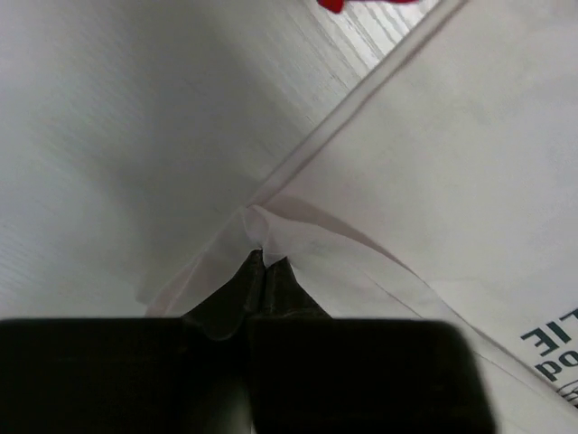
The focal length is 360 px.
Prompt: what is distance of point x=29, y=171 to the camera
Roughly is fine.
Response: 0.14 meters from the camera.

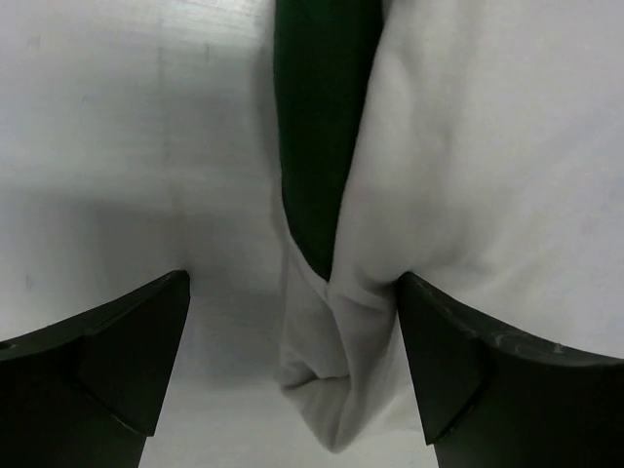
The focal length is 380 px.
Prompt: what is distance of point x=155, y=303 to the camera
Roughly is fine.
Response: 0.12 meters from the camera.

